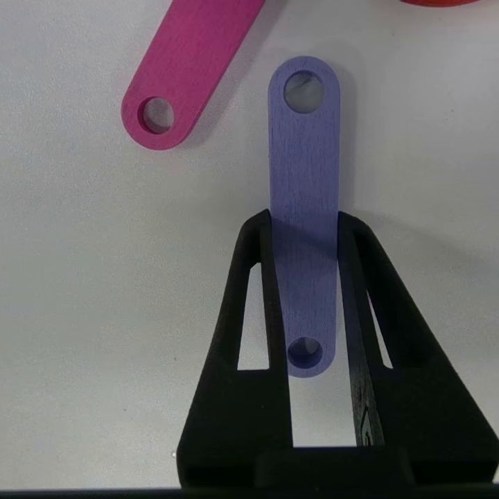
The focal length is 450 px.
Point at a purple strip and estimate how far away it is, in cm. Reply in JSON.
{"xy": [304, 165], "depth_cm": 10.8}
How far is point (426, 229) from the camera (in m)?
0.123
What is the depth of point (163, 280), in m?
0.127
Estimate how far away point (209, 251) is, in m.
0.124
